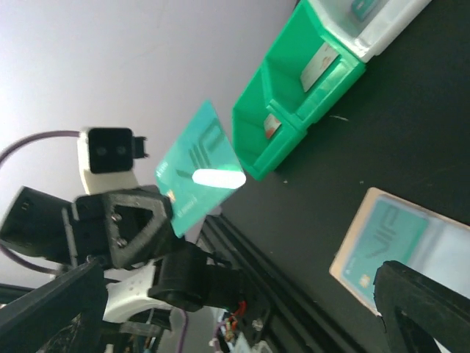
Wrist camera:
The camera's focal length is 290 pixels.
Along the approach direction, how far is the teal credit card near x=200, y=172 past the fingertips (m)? 0.085 metres forward.
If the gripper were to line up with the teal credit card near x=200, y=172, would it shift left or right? I'd say left.
